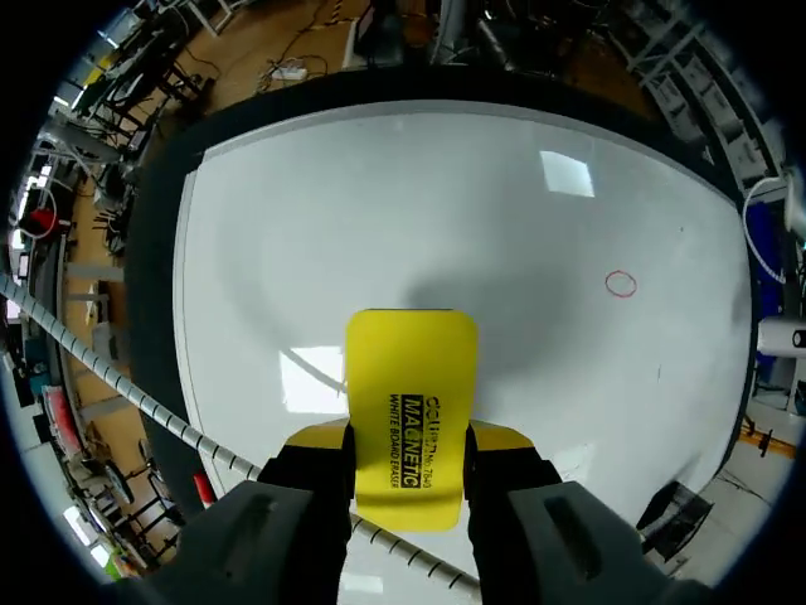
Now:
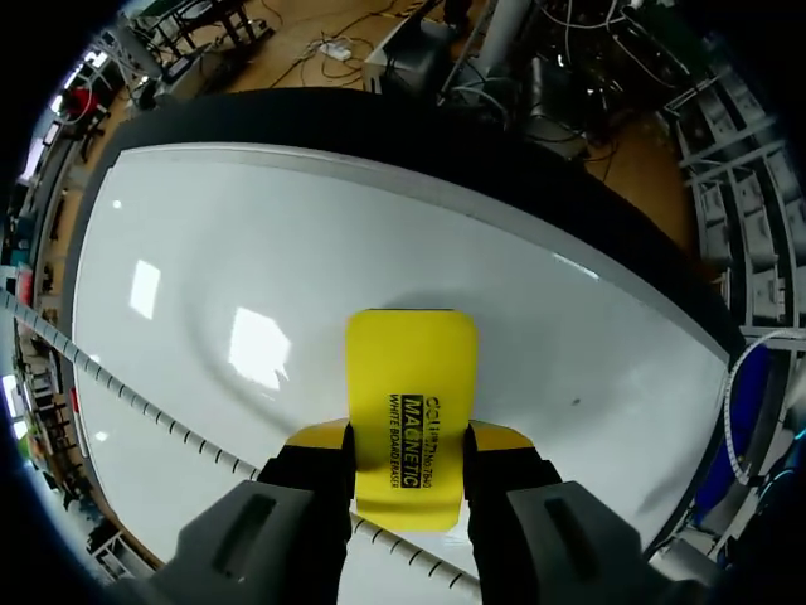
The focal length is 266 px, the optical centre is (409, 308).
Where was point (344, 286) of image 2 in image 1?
[588, 185]
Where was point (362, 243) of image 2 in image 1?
[582, 161]
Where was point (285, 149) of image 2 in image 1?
[499, 107]
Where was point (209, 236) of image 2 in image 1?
[479, 167]
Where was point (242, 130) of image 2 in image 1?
[440, 93]
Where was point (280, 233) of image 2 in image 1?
[539, 159]
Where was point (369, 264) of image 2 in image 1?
[591, 171]
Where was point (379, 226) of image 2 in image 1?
[583, 151]
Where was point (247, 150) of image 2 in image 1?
[464, 107]
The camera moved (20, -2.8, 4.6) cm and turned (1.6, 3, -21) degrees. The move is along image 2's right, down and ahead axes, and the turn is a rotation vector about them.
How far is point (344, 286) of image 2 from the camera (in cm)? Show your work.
In image 1: (588, 185)
Lens distortion: too large to triangulate
Depth by eye: about 13.1 cm
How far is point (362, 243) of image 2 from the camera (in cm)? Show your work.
In image 1: (582, 161)
Lens distortion: too large to triangulate
Depth by eye: about 13.2 cm
